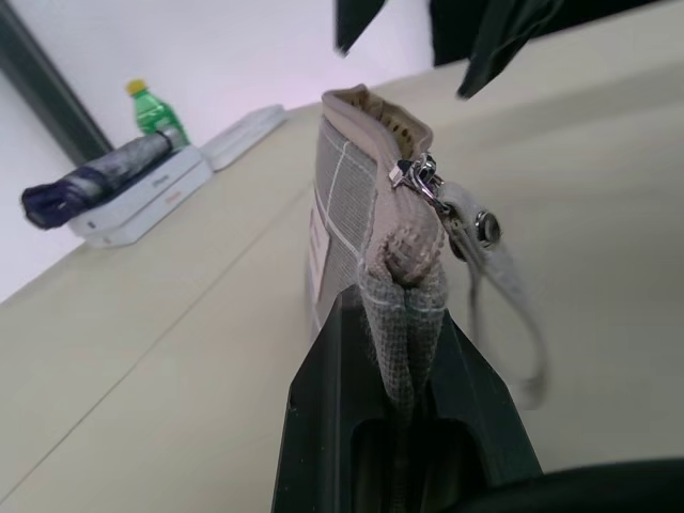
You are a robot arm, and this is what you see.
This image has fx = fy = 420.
(1) What's the z-distance of the spot at pixel (397,254) from the camera?
Solution: 6.3 cm.
(2) Determine whether the spot at pixel (413,293) or the spot at pixel (362,165) is closer to the camera.
Solution: The spot at pixel (413,293).
(3) distance from camera to the spot at pixel (433,276)?
Solution: 6.4 cm.
(4) Give the depth of the spot at pixel (324,224) relative to the camera.
Solution: 15.4 cm.
(5) How far does the spot at pixel (397,254) sit from the spot at pixel (413,293)?
Solution: 0.6 cm.
(6) Is distance camera to the spot at pixel (372,158) smaller than 5 cm? Yes or no?
Solution: No.
(7) What's the range from the camera to the spot at pixel (494,385)?
Solution: 6.3 cm.
